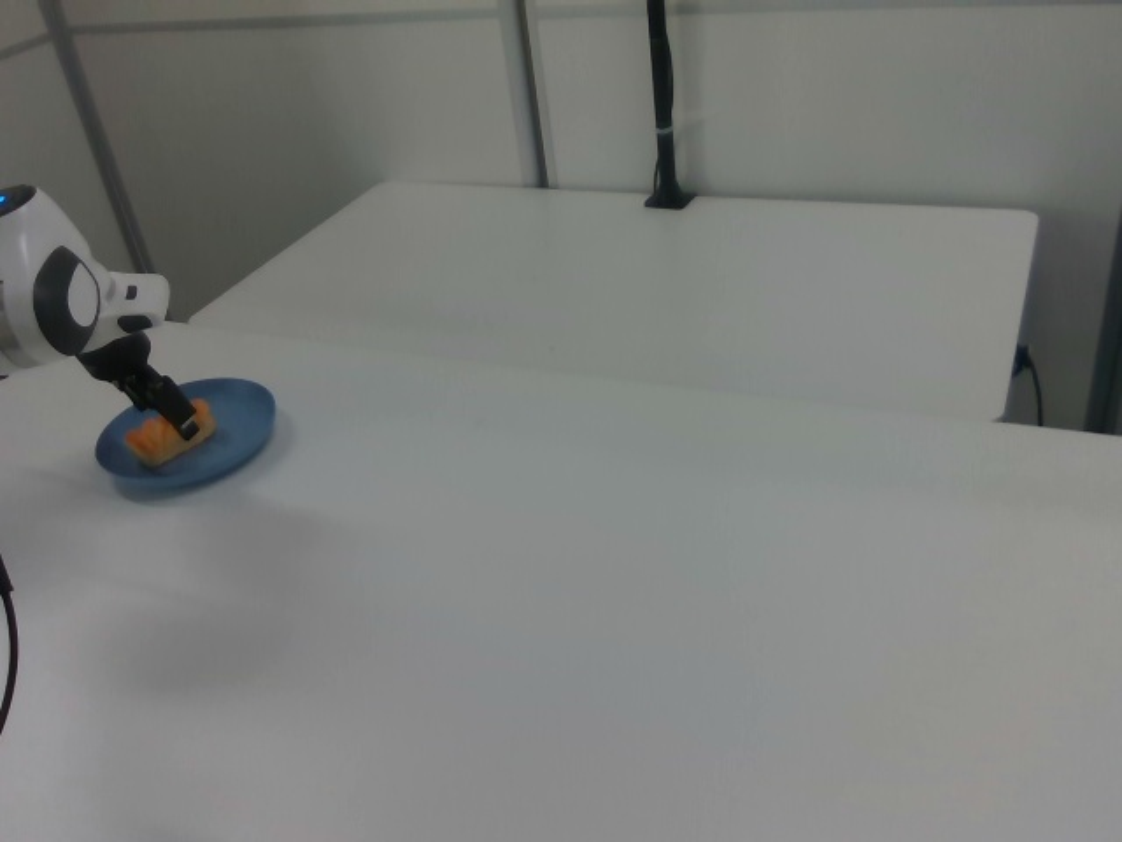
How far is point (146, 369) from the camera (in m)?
1.206
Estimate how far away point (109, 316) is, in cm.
112.6
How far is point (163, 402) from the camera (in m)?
1.202
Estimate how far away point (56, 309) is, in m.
1.008
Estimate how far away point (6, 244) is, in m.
1.015
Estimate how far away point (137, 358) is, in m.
1.192
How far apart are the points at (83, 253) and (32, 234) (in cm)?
6.8
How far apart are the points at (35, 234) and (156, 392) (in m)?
0.226
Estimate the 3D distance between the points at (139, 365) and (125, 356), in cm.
2.1
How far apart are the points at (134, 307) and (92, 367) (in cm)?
10.0
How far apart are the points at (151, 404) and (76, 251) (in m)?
0.213
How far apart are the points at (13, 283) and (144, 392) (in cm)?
24.3
